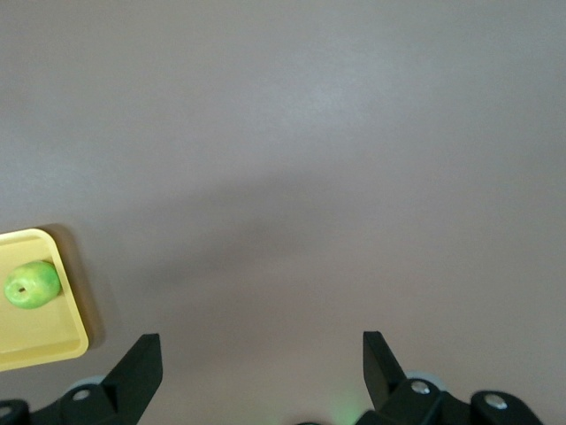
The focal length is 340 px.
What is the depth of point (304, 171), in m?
0.615
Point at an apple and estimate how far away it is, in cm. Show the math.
Location: (32, 283)
Endpoints: (23, 264), (39, 305)
Size in pixels = sqrt((39 - 23)^2 + (305 - 264)^2) = 44 px
Real size ≈ 7.8 cm
Depth = focal length * real size / size in pixels = 340 * 7.8 / 44 = 60.3 cm
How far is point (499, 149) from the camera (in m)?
0.608
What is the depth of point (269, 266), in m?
0.655
